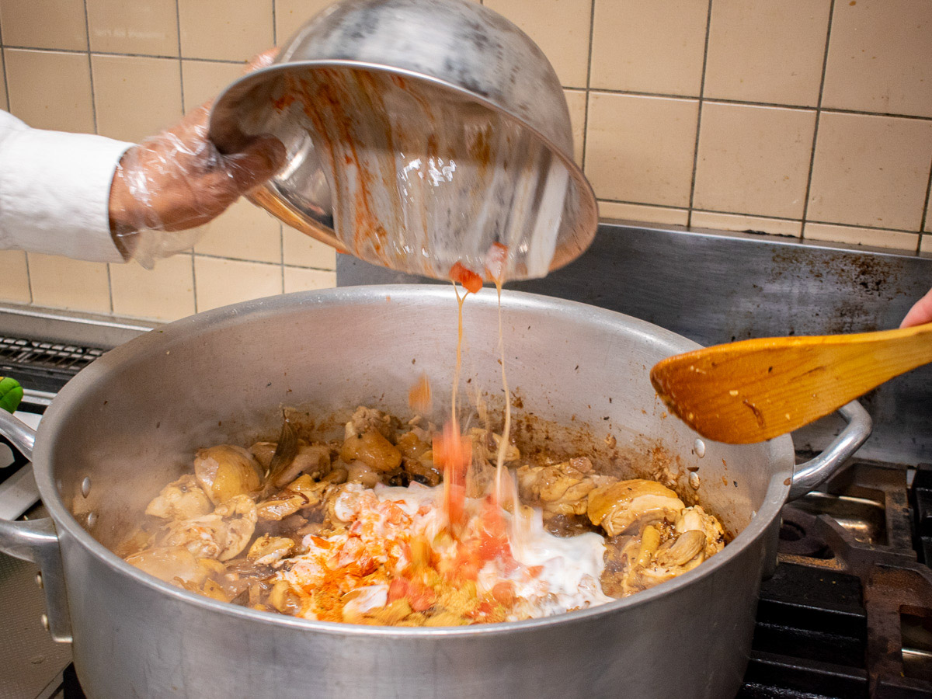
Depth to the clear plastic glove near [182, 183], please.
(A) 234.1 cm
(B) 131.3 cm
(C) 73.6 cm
(C)
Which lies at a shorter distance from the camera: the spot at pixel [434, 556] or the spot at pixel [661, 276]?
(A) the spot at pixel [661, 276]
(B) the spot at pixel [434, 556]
(B)
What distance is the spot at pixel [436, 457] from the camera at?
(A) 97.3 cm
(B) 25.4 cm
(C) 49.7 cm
(A)
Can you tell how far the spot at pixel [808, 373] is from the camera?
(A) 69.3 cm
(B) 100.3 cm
(A)
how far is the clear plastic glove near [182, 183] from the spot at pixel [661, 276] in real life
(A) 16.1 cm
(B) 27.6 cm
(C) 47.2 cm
(C)
